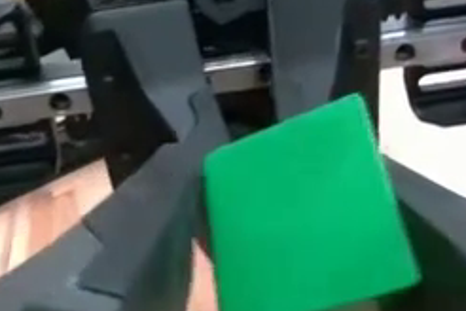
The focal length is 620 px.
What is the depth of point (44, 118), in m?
0.190
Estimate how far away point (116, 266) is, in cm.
6.5
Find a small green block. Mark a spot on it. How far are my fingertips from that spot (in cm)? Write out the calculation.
Where the fingertips would meet: at (277, 172), depth ~ 10.9 cm
Small green block: at (309, 239), depth ~ 9.0 cm
Ahead = object depth - fingertip depth = 9.0 - 10.9 = -1.9 cm
Right of the fingertips ~ 0.3 cm
Down from the fingertips ~ 0.7 cm
Straight-line distance = sqrt(ahead**2 + right**2 + down**2) = sqrt((-1.9)**2 + 0.3**2 + 0.7**2) = 2.0 cm
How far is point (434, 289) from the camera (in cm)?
7.4
